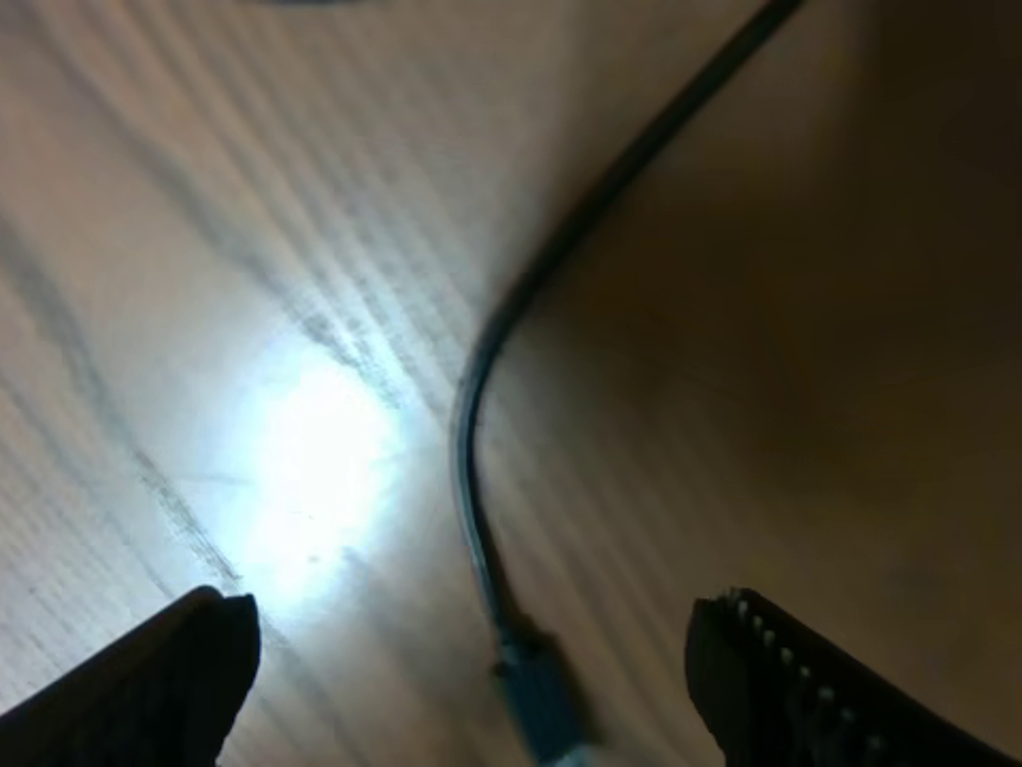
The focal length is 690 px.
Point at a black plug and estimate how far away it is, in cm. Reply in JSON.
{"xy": [535, 678], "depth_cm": 17.3}
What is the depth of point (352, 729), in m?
0.189
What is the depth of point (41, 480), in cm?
17.9
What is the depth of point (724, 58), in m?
0.131
